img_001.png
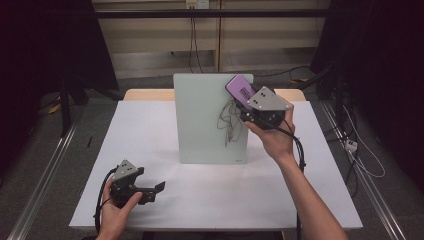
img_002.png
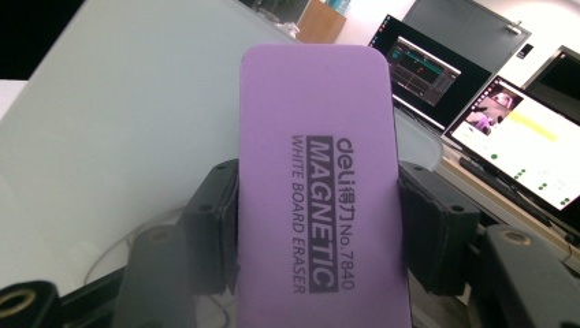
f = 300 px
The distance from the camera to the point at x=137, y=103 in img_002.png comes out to 0.161 m.
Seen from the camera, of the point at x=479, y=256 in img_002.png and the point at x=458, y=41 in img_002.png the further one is the point at x=458, y=41 in img_002.png.
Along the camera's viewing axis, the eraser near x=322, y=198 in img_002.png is 0.086 m out.
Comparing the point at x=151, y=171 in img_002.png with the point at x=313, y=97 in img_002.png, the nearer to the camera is the point at x=313, y=97 in img_002.png.
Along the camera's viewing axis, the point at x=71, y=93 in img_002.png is 0.175 m out.
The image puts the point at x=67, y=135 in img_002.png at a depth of 0.174 m.
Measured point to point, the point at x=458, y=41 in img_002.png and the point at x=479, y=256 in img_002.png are 4.401 m apart.
